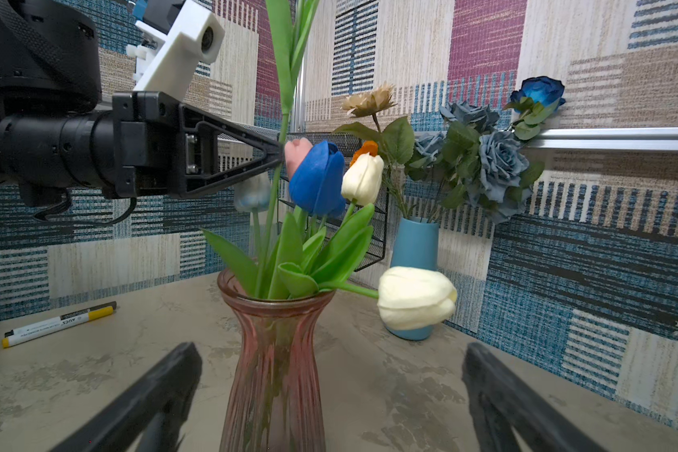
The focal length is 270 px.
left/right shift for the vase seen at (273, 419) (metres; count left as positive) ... 0.04
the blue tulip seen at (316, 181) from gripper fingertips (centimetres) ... 9
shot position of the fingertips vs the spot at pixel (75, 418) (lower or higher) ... higher
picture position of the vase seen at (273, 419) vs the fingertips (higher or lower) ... lower
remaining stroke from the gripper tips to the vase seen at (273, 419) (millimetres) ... 57
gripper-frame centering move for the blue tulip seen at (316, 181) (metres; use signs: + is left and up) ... (0.01, 0.03)
